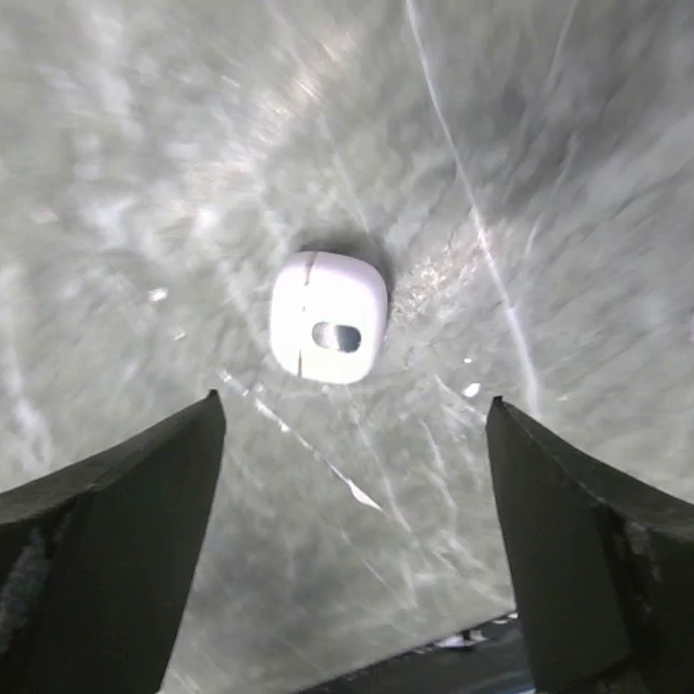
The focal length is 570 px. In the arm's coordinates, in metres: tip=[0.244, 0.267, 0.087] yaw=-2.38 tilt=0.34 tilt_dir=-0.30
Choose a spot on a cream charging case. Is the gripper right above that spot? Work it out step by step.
Cream charging case: at (328, 307)
Going straight down, the gripper lands at: (400, 268)
Offset right in the picture ~ -0.024 m
Offset up in the picture ~ -0.006 m
Picture right, in the arm's axes = (cos(yaw), sin(yaw)) = (cos(-2.38), sin(-2.38)) = (-0.724, -0.690)
Picture up, in the arm's axes = (-sin(yaw), cos(yaw)) = (0.690, -0.724)
Move = offset right * picture right + offset up * picture up = -0.024 * (-0.724, -0.690) + (-0.006) * (0.690, -0.724) = (0.013, 0.021) m
New position = tip + move = (0.244, 0.267) + (0.013, 0.021) = (0.257, 0.288) m
Distance to move = sqrt(0.013**2 + 0.021**2) = 0.025 m
Lined up (within 0.02 m)? 0.025 >= 0.02, so no
